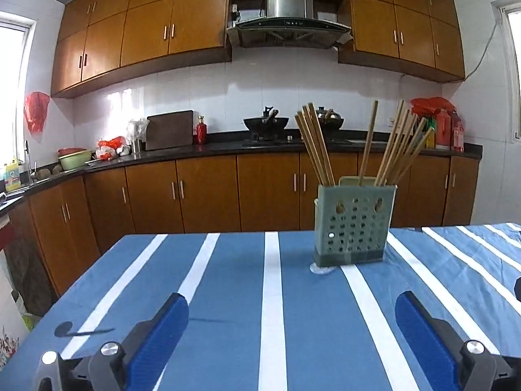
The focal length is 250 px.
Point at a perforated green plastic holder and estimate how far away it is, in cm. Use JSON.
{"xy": [351, 214], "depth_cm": 39.7}
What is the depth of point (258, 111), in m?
1.841
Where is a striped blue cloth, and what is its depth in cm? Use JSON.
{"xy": [292, 370], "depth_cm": 22.9}
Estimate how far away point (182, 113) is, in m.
1.707
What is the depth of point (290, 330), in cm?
28.6
